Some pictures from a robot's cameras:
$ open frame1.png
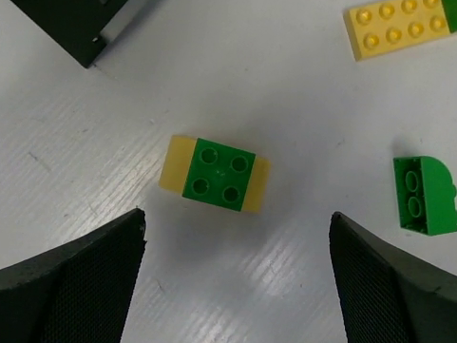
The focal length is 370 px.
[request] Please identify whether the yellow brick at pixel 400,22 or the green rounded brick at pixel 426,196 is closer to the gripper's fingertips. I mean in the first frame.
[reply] green rounded brick
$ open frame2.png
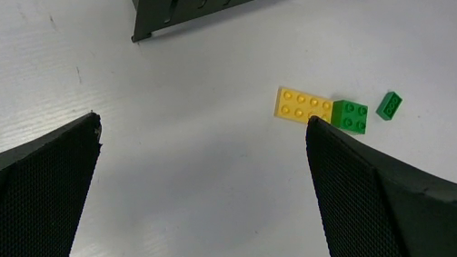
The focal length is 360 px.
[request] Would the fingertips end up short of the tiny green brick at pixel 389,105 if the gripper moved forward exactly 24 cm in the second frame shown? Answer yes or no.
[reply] no
